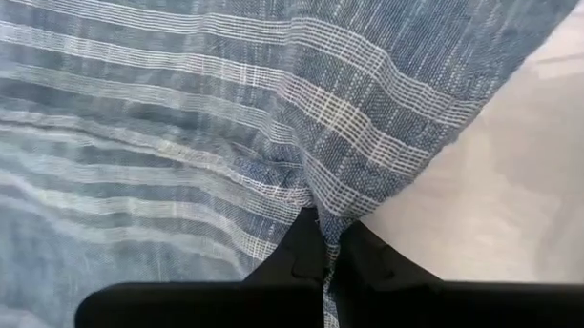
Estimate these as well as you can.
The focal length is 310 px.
Query: Estimate the camera's range to the spot at pixel (199, 161).
A: 133 millimetres B: 70 millimetres
Result: A
Query: closer one? the spot at pixel (402, 107) / the spot at pixel (509, 257)
A: the spot at pixel (509, 257) B: the spot at pixel (402, 107)
Result: B
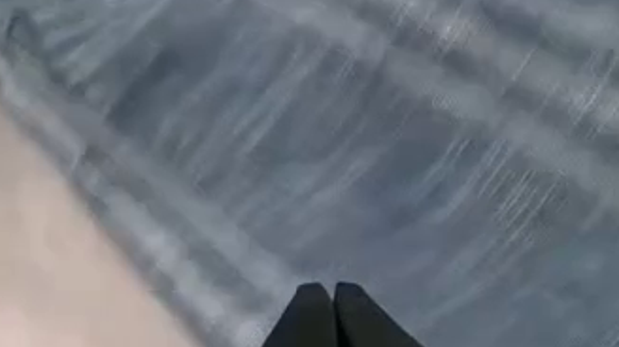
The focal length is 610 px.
Query: Estimate the camera's range to the spot at pixel (223, 344).
A: 65 millimetres B: 302 millimetres C: 181 millimetres D: 109 millimetres
Result: C
Query: closer one? the spot at pixel (474, 223) / the spot at pixel (133, 227)
A: the spot at pixel (474, 223) B: the spot at pixel (133, 227)
Result: A
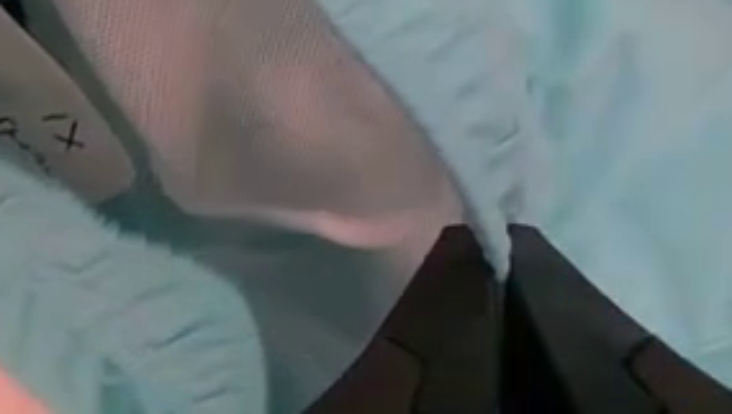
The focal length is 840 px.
Query: Estimate the camera's range to the spot at pixel (558, 358).
A: 72 millimetres B: 229 millimetres C: 128 millimetres
Result: A
